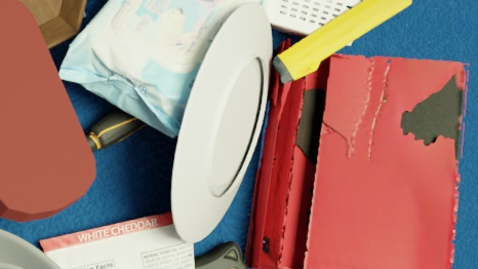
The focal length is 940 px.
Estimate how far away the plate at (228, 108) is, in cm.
79.3
